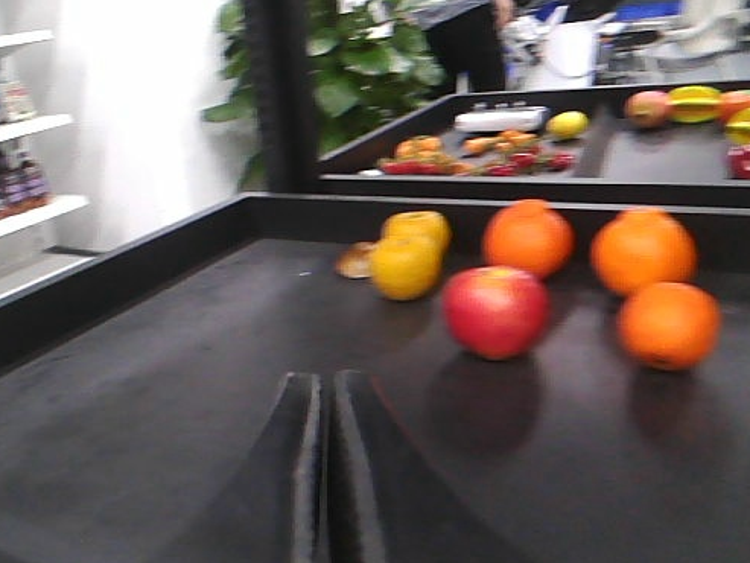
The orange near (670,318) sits 646 mm from the camera.
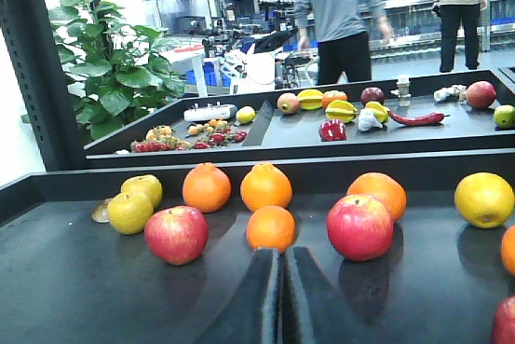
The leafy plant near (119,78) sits 2375 mm from the camera.
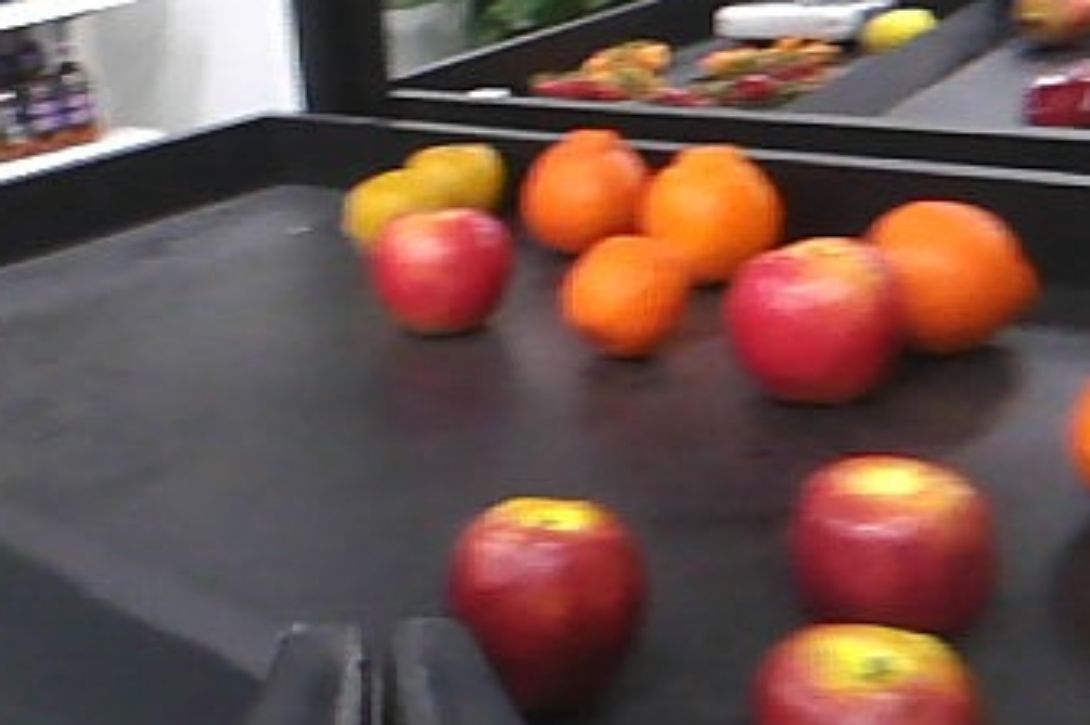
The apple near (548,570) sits 610 mm from the camera.
